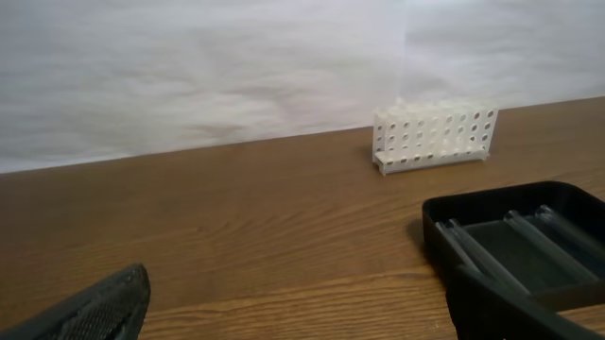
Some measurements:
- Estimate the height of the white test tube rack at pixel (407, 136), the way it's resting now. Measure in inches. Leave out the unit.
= 3.5
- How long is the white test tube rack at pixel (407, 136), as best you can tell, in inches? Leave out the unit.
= 7.5
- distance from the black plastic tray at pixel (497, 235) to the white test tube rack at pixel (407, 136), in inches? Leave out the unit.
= 7.3
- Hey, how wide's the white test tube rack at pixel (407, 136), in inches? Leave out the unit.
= 3.9
